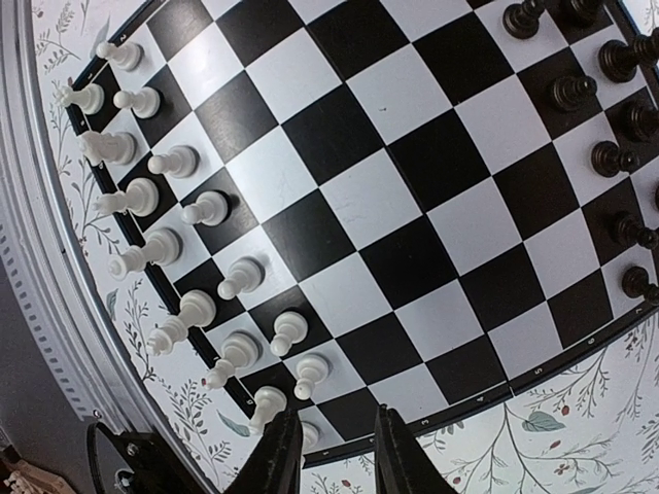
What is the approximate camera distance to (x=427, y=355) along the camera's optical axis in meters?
0.155

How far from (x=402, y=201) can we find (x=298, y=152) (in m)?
0.047

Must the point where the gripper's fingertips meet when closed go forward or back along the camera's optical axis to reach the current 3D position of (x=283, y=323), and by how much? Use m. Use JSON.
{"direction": "forward", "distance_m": 0.065}

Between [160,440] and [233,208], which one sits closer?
[233,208]

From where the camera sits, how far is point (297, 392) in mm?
153

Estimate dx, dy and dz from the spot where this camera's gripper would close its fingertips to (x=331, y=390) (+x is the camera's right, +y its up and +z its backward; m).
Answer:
(-0.001, -0.023, -0.077)

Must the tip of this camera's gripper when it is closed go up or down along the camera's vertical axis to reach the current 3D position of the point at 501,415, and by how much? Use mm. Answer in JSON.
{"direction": "down", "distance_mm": 48}

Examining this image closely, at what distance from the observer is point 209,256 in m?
0.163

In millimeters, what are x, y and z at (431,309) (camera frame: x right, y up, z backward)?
(44, -28, -149)

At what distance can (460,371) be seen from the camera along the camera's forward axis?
0.154 m

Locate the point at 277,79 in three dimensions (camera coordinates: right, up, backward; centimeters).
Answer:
(-2.3, 7.0, -13.7)

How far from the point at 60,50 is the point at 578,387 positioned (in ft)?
1.331

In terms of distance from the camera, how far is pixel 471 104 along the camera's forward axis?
125 millimetres

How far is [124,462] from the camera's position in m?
0.262

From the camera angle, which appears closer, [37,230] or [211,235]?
[211,235]

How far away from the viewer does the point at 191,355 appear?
0.204m

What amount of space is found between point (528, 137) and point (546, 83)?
2.5cm

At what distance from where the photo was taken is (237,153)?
14.8cm

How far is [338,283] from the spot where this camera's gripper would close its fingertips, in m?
0.070

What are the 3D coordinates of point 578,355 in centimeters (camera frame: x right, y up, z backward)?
(12.4, -5.6, -14.1)

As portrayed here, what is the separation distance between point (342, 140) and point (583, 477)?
0.942 feet

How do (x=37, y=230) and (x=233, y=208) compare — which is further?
(x=37, y=230)

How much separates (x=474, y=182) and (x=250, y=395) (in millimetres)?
158

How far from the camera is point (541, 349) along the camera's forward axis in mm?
144

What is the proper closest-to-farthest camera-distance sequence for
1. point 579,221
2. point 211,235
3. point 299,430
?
point 299,430 → point 579,221 → point 211,235

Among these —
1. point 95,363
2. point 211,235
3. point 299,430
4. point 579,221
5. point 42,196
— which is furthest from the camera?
point 95,363

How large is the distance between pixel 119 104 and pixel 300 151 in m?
0.087
